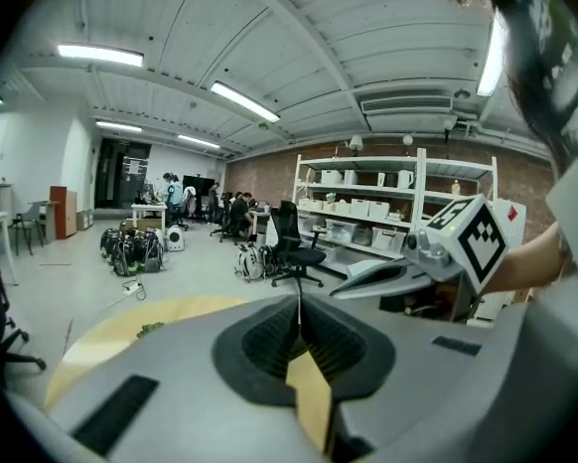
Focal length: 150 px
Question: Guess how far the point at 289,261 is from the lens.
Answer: roughly 170.6cm

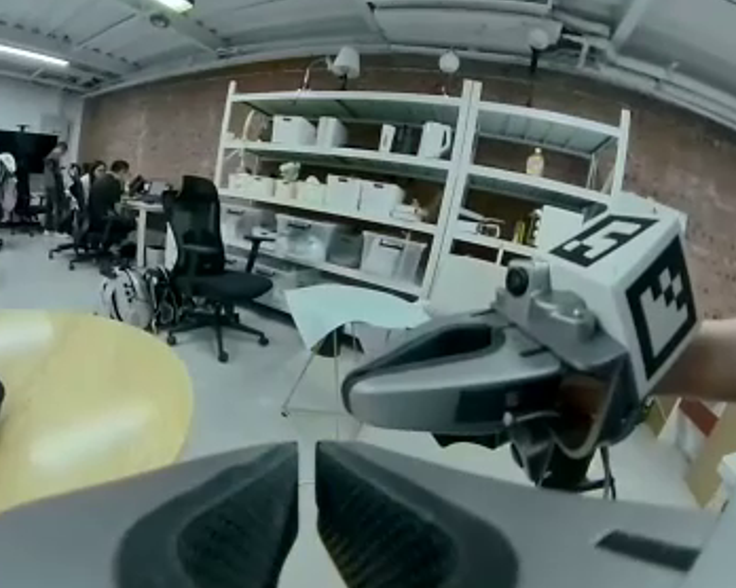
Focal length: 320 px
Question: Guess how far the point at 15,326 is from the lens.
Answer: roughly 35.9cm

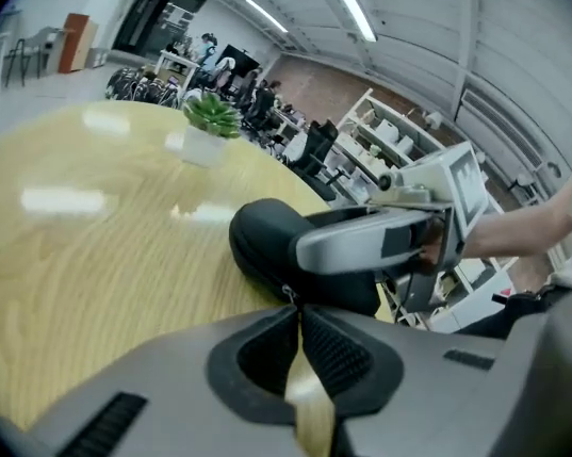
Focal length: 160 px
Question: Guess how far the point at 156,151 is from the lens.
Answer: roughly 15.3cm

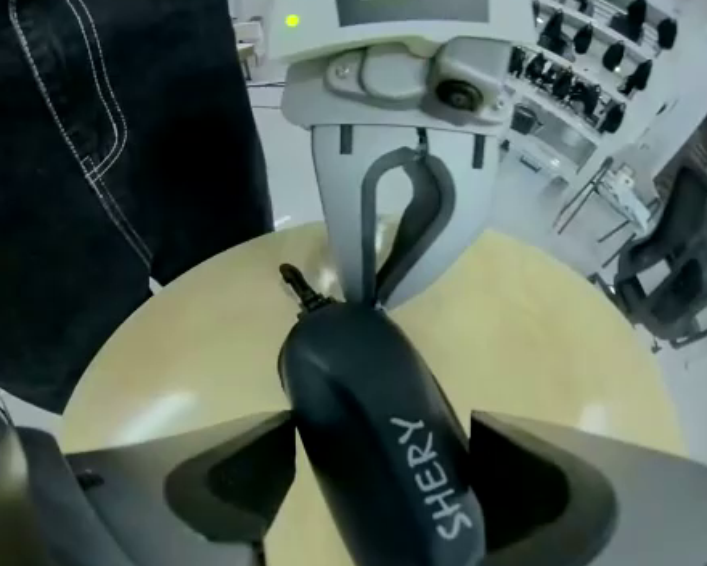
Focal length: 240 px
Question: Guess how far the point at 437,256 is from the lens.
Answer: roughly 13.0cm

